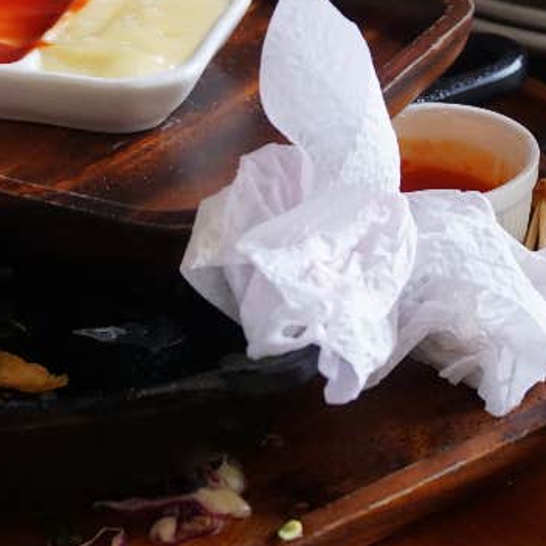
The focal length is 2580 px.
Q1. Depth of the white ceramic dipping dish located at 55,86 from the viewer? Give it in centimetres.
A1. 79.1 cm

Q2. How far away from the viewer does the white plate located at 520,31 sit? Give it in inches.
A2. 38.6 in

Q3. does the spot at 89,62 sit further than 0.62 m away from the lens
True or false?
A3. true

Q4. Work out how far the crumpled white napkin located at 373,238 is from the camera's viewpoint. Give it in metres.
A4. 0.779 m

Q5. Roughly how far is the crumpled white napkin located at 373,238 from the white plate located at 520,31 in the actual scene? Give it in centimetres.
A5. 22.0 cm

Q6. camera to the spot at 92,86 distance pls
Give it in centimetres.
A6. 78.7 cm

